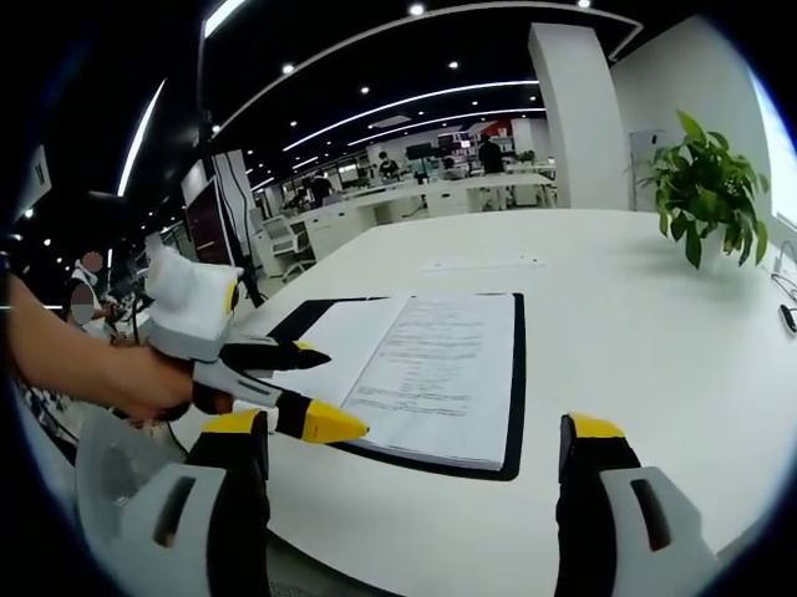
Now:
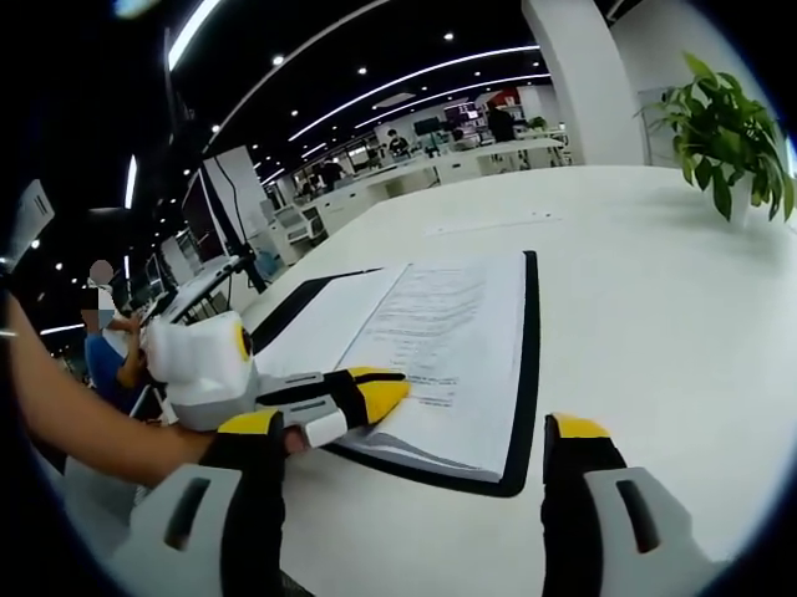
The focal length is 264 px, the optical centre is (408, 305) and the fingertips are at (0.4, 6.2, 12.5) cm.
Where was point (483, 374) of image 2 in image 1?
[482, 392]
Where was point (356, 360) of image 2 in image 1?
[373, 378]
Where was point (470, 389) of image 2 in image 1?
[471, 403]
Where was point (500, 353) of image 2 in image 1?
[496, 376]
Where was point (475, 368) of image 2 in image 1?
[475, 387]
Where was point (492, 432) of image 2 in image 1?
[491, 433]
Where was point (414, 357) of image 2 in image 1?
[424, 376]
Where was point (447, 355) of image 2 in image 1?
[453, 375]
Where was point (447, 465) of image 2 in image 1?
[456, 458]
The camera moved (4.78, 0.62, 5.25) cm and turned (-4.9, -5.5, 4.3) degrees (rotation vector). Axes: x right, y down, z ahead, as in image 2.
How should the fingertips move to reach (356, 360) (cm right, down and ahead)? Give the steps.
Match in image 1: (373, 378)
Lens distortion: small
With the camera's turn undone = (373, 378) rotated by (4.9, 5.5, -4.3) degrees = (404, 355)
Shift in x = 404 - 356 = 48 px
Pixels from centre = 404 - 408 = -4 px
Depth = (focal length * move right - pixels from centre * move ahead) / shift = (264 * 4.78 - (-4) * 5.25) / 48 = (1261.92 - (-21)) / 48 = 1282.92 / 48 = 26.7 cm
Right of the camera ≈ -5.4 cm
Down from the camera ≈ 5.7 cm
Offset = (right, down, depth) - fingertips = (-5.4, 5.7, 26.7) - (0.4, 6.2, 12.5) = (-5.8, -0.5, 14.2) cm
Between the fingers? no
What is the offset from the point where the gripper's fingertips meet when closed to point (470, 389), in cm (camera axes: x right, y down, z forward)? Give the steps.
Match in image 1: (471, 403)
Lens distortion: too large to triangulate
Estimated depth ≈ 18.8 cm
Right of the camera ≈ 4.7 cm
Down from the camera ≈ 6.4 cm
Offset = (right, down, depth) - fingertips = (4.7, 6.4, 18.8) - (0.4, 6.2, 12.5) = (4.3, 0.2, 6.3) cm
Between the fingers? no
